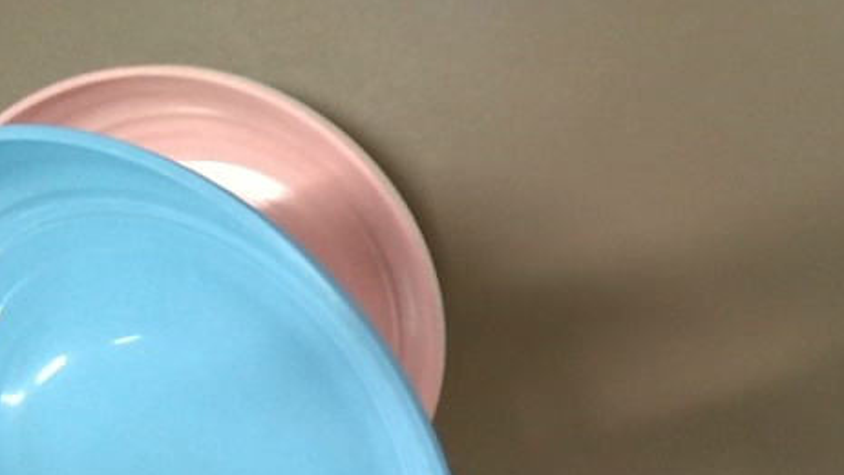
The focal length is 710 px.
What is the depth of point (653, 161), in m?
0.277
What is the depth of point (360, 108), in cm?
27.4
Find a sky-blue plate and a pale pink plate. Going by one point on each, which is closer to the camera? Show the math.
Sky-blue plate: pixel (147, 446), depth ~ 19.2 cm
Pale pink plate: pixel (355, 207), depth ~ 25.9 cm
Compare the depths: 19.2 < 25.9
Closer to the camera: sky-blue plate
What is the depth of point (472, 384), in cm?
29.6
